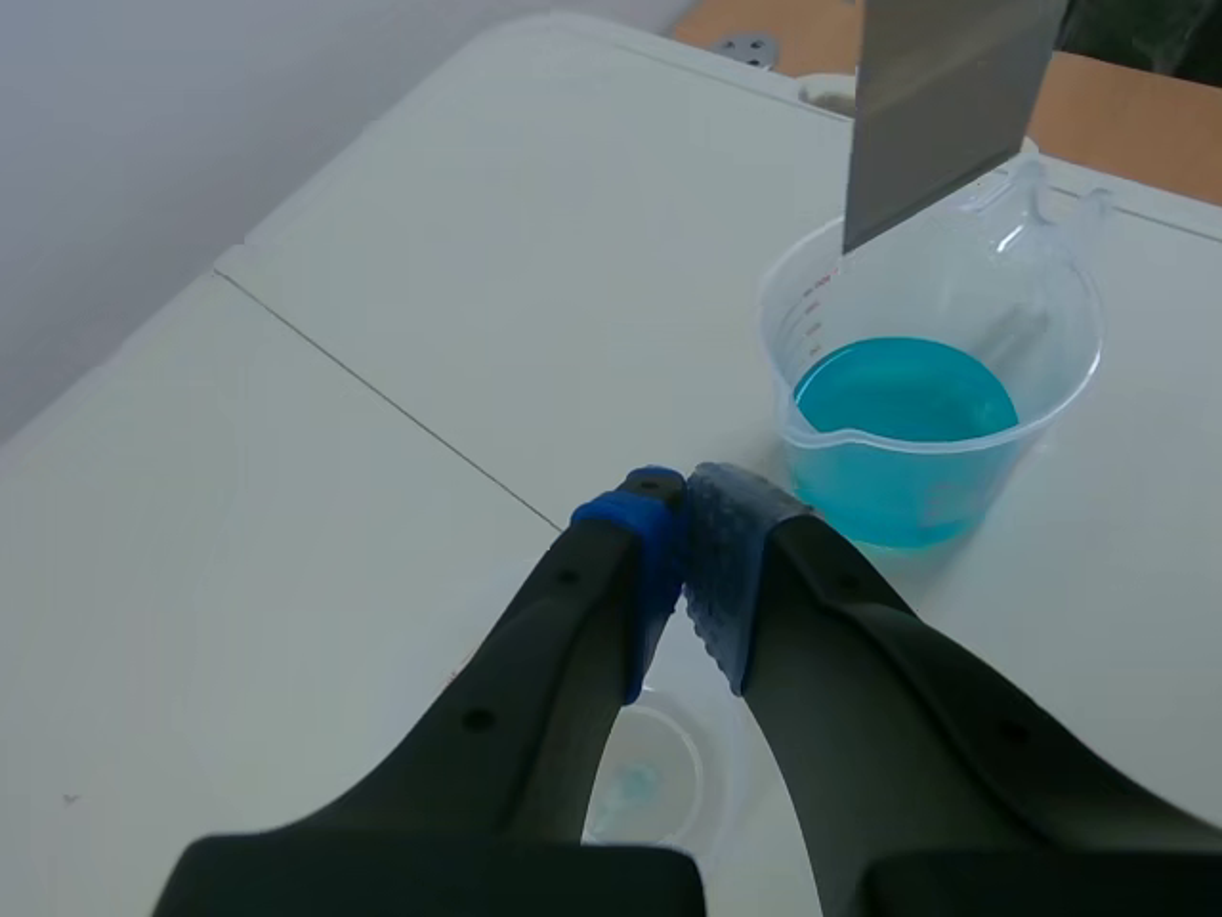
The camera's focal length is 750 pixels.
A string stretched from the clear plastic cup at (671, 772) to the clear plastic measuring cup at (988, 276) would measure 19.9 cm.
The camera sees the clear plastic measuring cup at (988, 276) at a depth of 25.1 cm.
